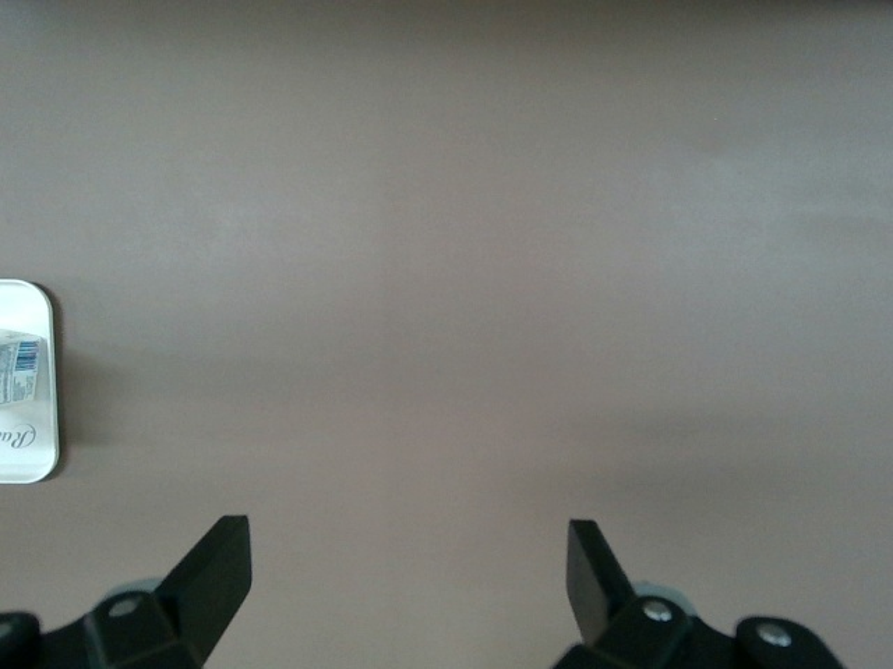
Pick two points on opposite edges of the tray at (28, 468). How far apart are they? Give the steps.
Physical size ≈ 21.6 cm
Edges: (30, 283), (30, 482)
Size in the image = 482 - 283 = 199 px
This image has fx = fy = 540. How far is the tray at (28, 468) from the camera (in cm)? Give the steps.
Distance from the camera = focal length * physical size / size in the image = 540 * 21.6 / 199 = 58.6 cm
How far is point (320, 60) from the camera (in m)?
0.56
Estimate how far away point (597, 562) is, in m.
0.12
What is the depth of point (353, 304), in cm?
58.0
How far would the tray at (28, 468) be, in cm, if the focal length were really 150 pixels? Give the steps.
Distance from the camera = focal length * physical size / size in the image = 150 * 21.6 / 199 = 16.3 cm
